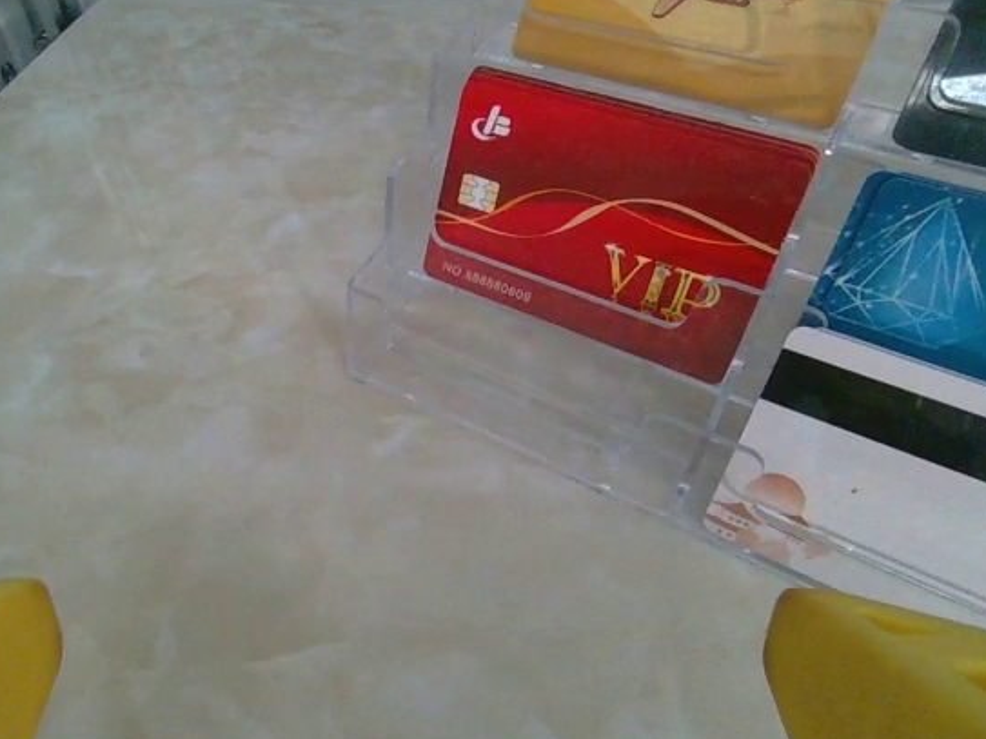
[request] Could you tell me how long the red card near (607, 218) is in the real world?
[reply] Approx. 0.081 m
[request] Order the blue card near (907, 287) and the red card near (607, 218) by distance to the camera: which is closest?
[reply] The blue card
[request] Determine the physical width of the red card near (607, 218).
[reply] Approx. 0.055 m
